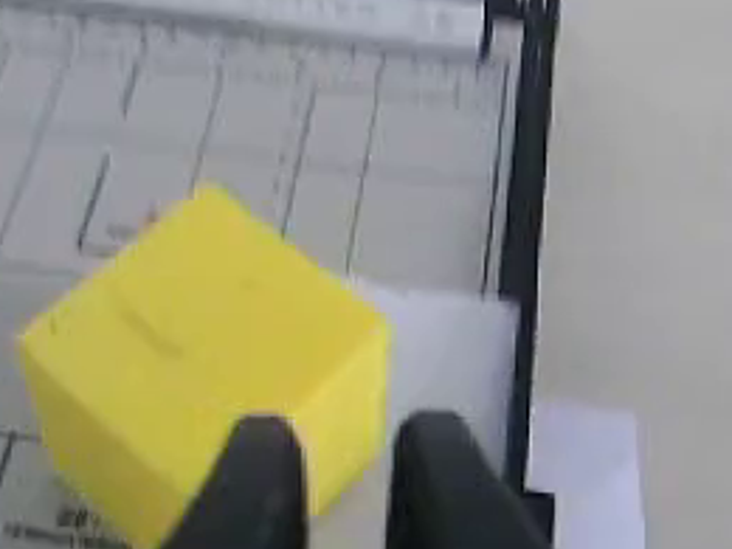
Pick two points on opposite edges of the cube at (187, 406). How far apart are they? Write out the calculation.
Real size ≈ 8.1 cm
Edges: (92, 501), (323, 271)
Size in the image = √((323 - 92)² + (501 - 271)²) = 326 px
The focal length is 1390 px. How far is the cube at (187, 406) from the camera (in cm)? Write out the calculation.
Distance from the camera = focal length × real size / size in the image = 1390 × 8.1 / 326 = 34.5 cm
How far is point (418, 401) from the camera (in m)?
0.369
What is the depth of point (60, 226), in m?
0.407
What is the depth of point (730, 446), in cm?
40.5
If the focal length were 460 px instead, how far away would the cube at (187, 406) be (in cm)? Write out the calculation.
Distance from the camera = focal length × real size / size in the image = 460 × 8.1 / 326 = 11.4 cm
